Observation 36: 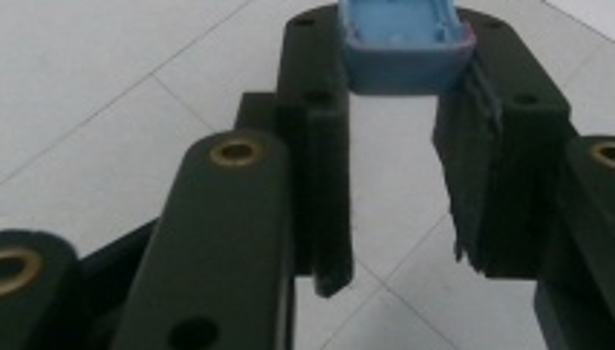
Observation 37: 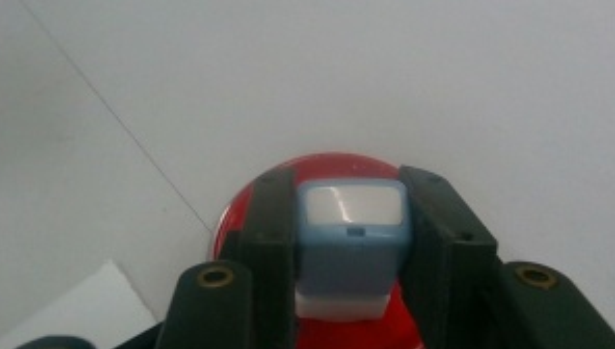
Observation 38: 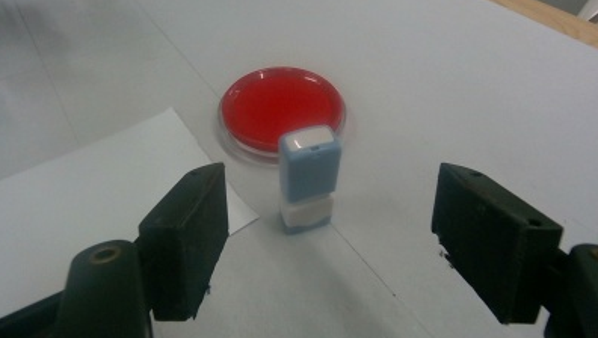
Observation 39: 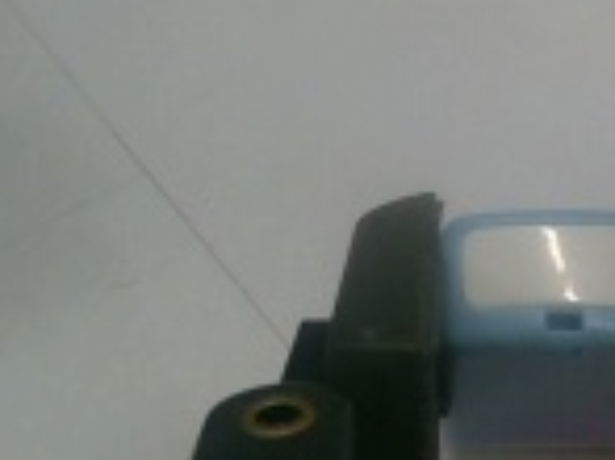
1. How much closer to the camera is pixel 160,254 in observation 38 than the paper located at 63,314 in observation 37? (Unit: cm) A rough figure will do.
8 centimetres
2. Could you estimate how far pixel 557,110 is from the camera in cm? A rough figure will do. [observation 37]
19 centimetres
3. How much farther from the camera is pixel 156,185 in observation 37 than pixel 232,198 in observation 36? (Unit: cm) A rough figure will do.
10 centimetres
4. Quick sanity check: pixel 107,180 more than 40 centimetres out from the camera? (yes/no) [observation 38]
No
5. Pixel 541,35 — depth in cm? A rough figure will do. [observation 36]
18 centimetres
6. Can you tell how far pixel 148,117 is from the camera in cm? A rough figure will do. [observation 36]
18 centimetres
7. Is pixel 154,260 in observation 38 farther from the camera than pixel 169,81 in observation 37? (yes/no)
No
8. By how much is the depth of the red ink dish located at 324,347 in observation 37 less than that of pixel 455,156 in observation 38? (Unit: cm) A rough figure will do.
8 centimetres
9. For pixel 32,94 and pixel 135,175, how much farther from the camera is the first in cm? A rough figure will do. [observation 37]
3 centimetres
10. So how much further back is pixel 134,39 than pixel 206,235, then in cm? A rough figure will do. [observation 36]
13 centimetres
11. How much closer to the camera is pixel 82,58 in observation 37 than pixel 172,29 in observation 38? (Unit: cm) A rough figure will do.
7 centimetres
